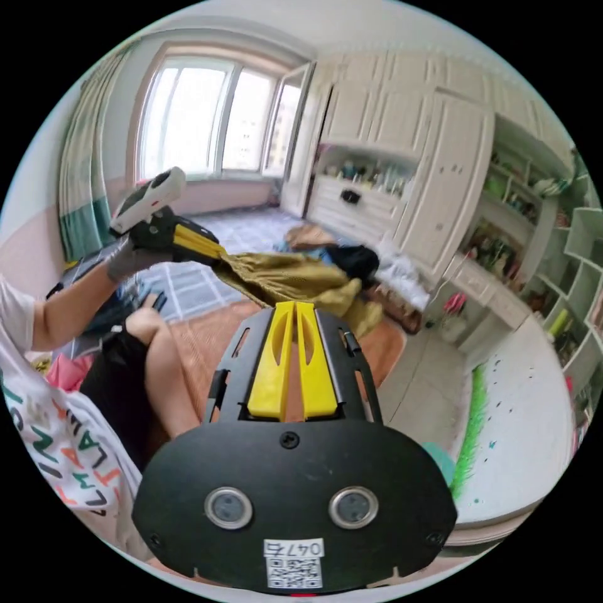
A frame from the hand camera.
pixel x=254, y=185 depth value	2.02 meters
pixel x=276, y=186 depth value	2.17 meters
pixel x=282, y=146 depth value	1.85 meters
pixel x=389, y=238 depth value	1.44 meters
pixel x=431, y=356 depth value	1.52 meters
